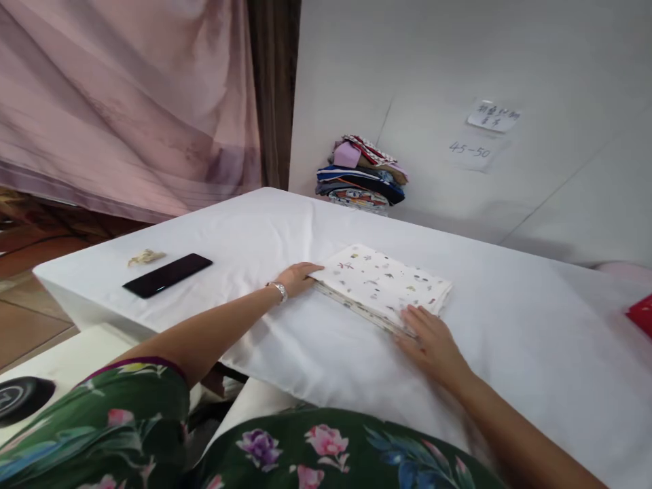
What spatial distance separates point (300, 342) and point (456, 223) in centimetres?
137.9

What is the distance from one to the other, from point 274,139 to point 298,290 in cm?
164.5

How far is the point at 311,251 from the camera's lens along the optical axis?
61.7 cm

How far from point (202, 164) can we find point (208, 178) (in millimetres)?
178

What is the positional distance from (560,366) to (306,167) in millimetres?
1391

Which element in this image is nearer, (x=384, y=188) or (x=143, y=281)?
(x=143, y=281)

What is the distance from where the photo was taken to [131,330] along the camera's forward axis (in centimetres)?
56.9

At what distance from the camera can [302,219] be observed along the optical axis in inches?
30.66

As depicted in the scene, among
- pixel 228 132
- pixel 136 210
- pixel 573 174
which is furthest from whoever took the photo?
pixel 228 132

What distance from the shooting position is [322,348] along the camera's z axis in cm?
36.8

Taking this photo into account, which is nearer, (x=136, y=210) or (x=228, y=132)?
(x=136, y=210)

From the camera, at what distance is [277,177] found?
1.763 m

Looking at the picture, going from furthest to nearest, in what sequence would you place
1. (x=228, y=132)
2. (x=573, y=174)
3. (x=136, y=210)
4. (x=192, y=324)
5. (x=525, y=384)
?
1. (x=228, y=132)
2. (x=573, y=174)
3. (x=136, y=210)
4. (x=525, y=384)
5. (x=192, y=324)

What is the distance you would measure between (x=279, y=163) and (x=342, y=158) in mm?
850

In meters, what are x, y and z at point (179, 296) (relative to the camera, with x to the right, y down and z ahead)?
(-0.298, 0.143, 0.443)

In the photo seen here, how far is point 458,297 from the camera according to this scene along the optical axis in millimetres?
508

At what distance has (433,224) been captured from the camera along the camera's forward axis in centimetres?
136.5

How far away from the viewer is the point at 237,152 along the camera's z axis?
127.8 centimetres

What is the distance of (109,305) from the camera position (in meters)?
0.416

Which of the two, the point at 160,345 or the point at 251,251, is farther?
the point at 251,251

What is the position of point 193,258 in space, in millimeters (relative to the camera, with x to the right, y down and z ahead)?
(-324, 46, 532)

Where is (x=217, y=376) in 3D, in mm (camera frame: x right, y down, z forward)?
(-431, 701, 859)

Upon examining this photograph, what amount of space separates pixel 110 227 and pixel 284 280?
1.605 metres
